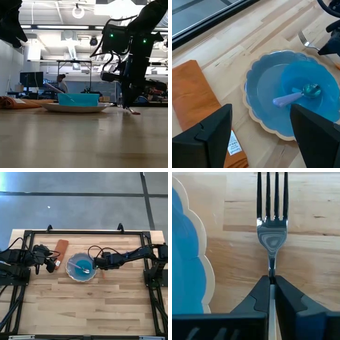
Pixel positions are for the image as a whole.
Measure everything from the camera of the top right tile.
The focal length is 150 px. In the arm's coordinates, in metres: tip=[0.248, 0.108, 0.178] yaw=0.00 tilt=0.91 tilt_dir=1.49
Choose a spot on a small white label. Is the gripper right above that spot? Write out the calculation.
Small white label: at (233, 149)
Spot straight below the gripper: (246, 152)
Gap right in the image: about -0.024 m
Gap up in the image: about 0.001 m
Image right, in the arm's axes = (cos(yaw), sin(yaw)) = (cos(0.00), sin(0.00)) = (1.000, 0.000)
Image up, in the arm's axes = (-sin(yaw), cos(yaw)) = (0.000, 1.000)
Move = gap right * image right + gap up * image up = -0.024 * (1.000, 0.000) + 0.001 * (0.000, 1.000) = (-0.024, 0.001) m
New position = tip + move = (0.248, 0.108) + (-0.024, 0.001) = (0.224, 0.109) m
Length of the move = sqrt((-0.024)^2 + 0.001^2) = 0.024 m
Lined up (within 0.02 m)? 0.024 >= 0.02, so no
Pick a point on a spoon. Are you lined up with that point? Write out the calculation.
Spoon: at (296, 95)
Spot straight below the gripper: (246, 152)
Gap right in the image: about 0.104 m
Gap up in the image: about 0.110 m
Image right, in the arm's axes = (cos(yaw), sin(yaw)) = (cos(0.00), sin(0.00)) = (1.000, 0.000)
Image up, in the arm's axes = (-sin(yaw), cos(yaw)) = (0.000, 1.000)
Move = gap right * image right + gap up * image up = 0.104 * (1.000, 0.000) + 0.110 * (0.000, 1.000) = (0.104, 0.110) m
New position = tip + move = (0.248, 0.108) + (0.104, 0.110) = (0.352, 0.218) m
Length of the move = sqrt(0.104^2 + 0.110^2) = 0.151 m
Lined up (within 0.02 m)? 0.151 >= 0.02, so no
